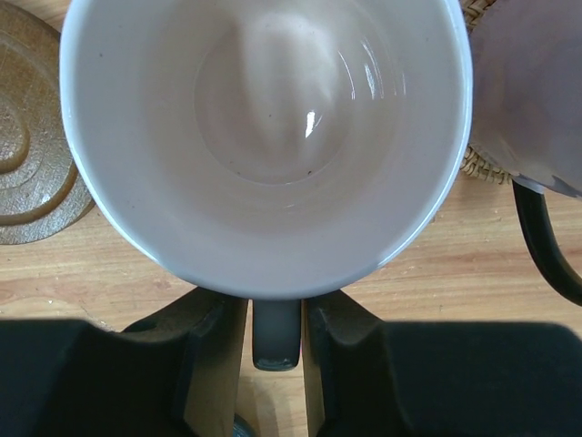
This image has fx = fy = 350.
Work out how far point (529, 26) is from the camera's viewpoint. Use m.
About 0.110 m
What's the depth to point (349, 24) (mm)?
About 114 mm
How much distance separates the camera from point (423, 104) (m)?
About 0.092 m
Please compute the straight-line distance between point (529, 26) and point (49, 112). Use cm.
About 18.9 cm
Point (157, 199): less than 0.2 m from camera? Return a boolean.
True
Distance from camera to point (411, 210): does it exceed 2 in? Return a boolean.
True
